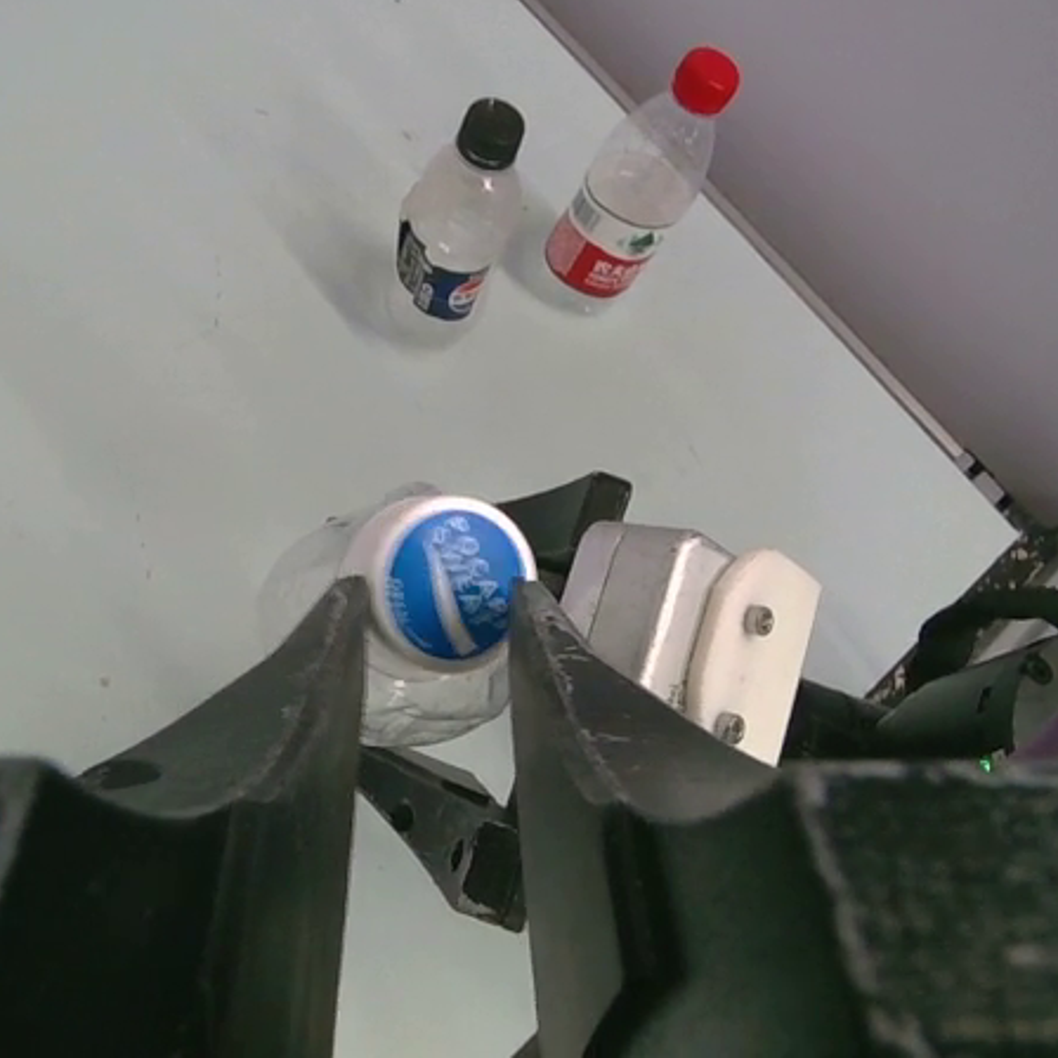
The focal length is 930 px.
Which one is physically more compact, the bottle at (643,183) or the red cap at (707,79)?
Answer: red cap
Quick check: is the black cap at (492,131) too wide for fingers that open to 0.7 in?
Answer: yes
Relative position in the image: is the red cap at (707,79) right or left of the black cap at (492,131)?
Answer: right
How far should the bottle at (643,183) move left/right, up/down and forward/back, in the camera's frame, to reach where the red cap at (707,79) is? (Unit: inches)
Answer: right: 0.9, up: 1.4, back: 2.0
